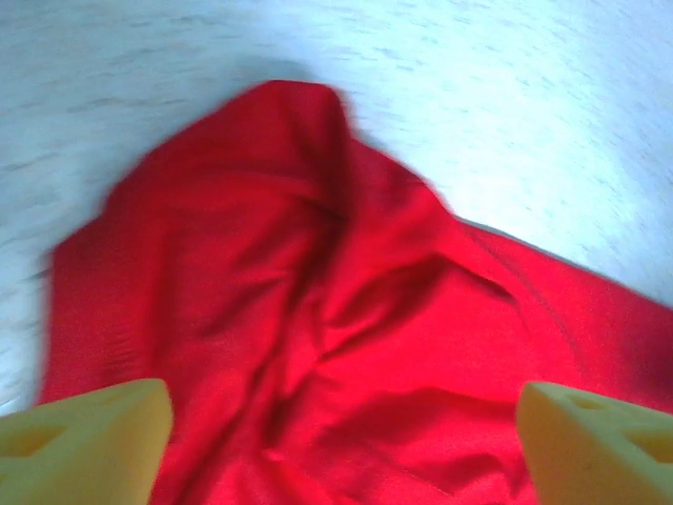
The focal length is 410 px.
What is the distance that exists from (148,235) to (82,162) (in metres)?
0.034

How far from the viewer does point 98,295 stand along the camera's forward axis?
0.437 feet

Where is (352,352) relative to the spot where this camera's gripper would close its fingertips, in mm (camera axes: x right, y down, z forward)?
(5, 7, 75)

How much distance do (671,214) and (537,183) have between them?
17.2 centimetres

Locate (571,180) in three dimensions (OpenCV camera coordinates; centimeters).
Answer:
(15.7, -4.8, 27.1)

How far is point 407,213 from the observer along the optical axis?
161 mm

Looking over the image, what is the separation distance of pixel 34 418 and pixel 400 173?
138mm

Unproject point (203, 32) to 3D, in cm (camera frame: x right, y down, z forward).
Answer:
(-5.2, -8.6, 15.9)

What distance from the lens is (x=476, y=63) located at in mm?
231

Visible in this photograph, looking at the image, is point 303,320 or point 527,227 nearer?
point 303,320

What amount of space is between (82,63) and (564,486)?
0.181 meters

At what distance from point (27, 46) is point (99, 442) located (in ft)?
0.434

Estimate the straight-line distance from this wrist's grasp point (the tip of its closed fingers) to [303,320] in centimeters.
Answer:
7.0

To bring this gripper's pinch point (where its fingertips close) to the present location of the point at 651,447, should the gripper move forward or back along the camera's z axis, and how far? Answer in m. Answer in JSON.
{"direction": "back", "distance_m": 0.023}

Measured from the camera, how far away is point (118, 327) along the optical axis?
135 mm

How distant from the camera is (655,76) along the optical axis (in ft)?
1.074

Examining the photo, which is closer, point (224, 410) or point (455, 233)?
point (224, 410)

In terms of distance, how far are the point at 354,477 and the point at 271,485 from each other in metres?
0.032

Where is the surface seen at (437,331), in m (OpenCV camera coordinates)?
(0.043, 0.034, 0.172)

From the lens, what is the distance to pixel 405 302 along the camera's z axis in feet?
0.549

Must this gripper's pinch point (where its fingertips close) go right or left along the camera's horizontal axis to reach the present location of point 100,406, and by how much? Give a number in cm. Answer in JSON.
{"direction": "left", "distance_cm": 4.6}

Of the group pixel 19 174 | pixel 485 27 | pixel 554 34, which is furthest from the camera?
pixel 554 34

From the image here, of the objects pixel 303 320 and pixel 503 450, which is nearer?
pixel 303 320

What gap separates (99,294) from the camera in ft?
0.437

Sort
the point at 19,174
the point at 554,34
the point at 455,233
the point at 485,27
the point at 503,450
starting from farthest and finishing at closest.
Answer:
the point at 554,34, the point at 485,27, the point at 503,450, the point at 455,233, the point at 19,174

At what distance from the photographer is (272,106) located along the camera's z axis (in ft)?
0.522

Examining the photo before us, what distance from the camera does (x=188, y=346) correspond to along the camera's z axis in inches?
5.58
